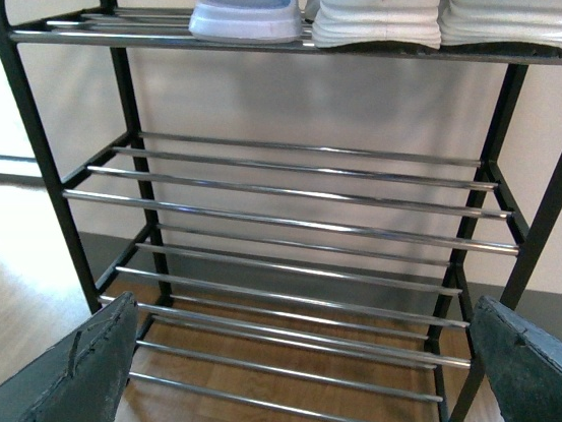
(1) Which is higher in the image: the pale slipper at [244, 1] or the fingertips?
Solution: the pale slipper at [244, 1]
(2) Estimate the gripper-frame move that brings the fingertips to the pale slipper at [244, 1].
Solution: 3.1 centimetres to the left, 5.7 centimetres up, 28.5 centimetres forward
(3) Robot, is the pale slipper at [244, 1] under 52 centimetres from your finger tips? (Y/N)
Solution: Y
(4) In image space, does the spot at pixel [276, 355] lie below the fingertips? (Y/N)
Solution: Y
